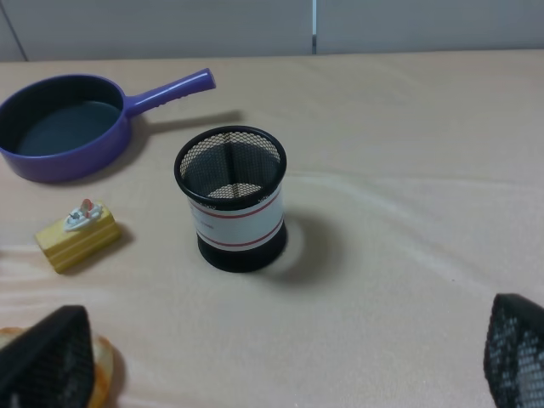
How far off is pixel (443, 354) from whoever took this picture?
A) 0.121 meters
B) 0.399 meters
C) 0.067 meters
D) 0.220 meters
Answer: B) 0.399 meters
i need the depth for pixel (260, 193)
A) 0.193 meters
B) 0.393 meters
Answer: B) 0.393 meters
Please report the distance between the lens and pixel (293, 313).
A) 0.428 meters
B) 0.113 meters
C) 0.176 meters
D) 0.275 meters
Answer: A) 0.428 meters
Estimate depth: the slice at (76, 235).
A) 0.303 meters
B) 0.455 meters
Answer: B) 0.455 meters
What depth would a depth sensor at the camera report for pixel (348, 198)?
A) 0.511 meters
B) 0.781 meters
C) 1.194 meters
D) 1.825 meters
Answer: A) 0.511 meters
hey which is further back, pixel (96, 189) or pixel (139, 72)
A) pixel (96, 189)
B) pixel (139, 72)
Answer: B) pixel (139, 72)
